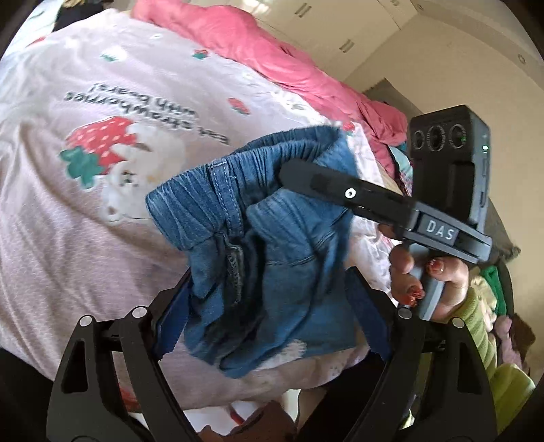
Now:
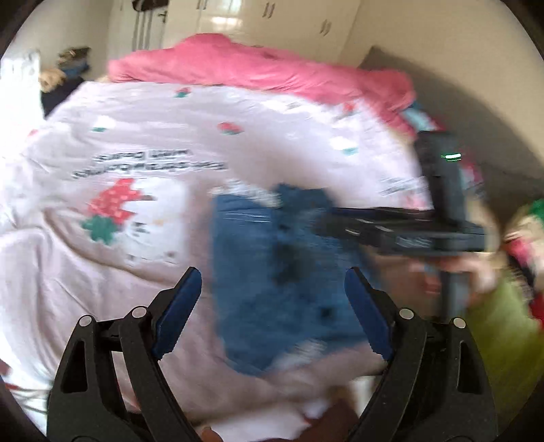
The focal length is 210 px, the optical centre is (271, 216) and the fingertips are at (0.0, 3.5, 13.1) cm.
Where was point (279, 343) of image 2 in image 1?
[262, 342]
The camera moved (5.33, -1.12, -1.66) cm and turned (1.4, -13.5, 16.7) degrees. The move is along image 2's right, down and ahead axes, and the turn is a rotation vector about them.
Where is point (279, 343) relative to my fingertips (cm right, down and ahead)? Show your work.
Match in image 1: (262, 342)
Lens distortion: large, but it mostly cancels out here
Corrected for the turn = (262, 342) rotated by (-1.4, 13.5, -16.7) degrees = (351, 344)
Parallax in x = 351 - 279 = 72 px
Pixels from centre = 351 - 271 = 80 px
Depth = (focal length * move right - pixels from centre * move ahead) / parallax = (210 * 5.33 - 80 * (-1.66)) / 72 = (1119.3 - (-132.8)) / 72 = 1252.1 / 72 = 17.4 cm
Right of the camera ≈ 0.7 cm
Down from the camera ≈ 12.2 cm
Offset = (right, down, depth) - fingertips = (0.7, 12.2, 17.4) - (0.0, 3.5, 13.1) = (0.7, 8.7, 4.3) cm
Would closing now pinch that exact spot? no
